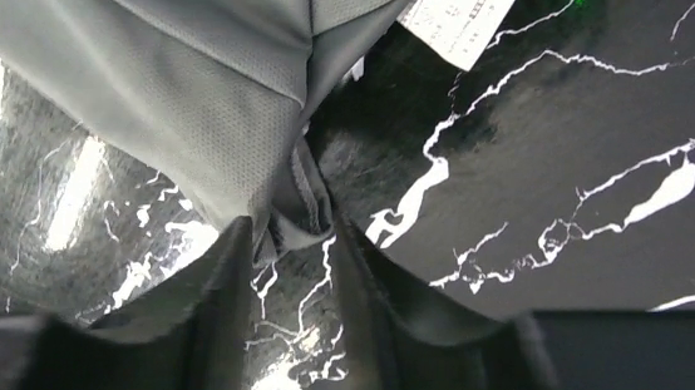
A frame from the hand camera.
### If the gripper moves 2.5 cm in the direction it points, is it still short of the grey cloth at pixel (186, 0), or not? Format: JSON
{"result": true}

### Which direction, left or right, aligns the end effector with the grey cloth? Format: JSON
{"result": "left"}

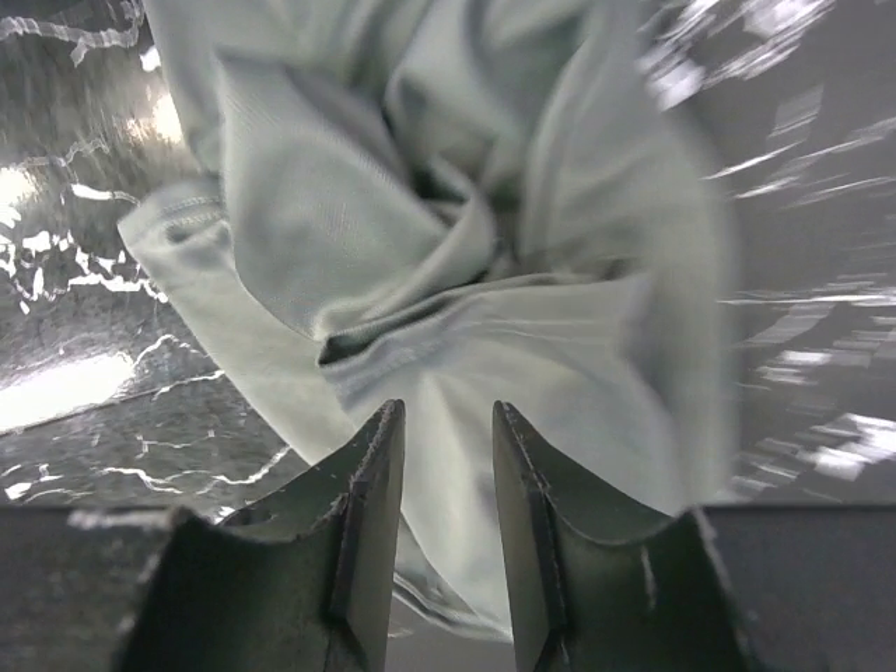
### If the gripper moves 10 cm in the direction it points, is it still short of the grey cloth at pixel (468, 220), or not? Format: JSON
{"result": false}

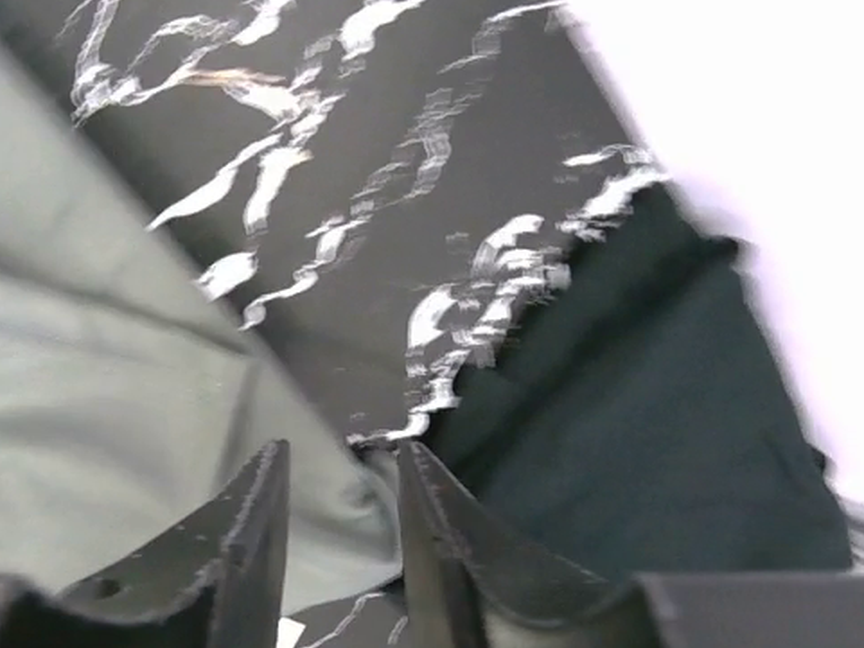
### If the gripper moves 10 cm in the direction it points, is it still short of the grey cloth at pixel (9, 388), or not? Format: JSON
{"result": false}

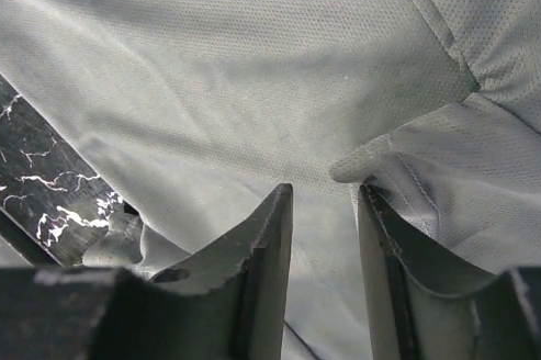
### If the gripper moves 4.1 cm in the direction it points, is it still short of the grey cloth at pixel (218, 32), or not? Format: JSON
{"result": true}

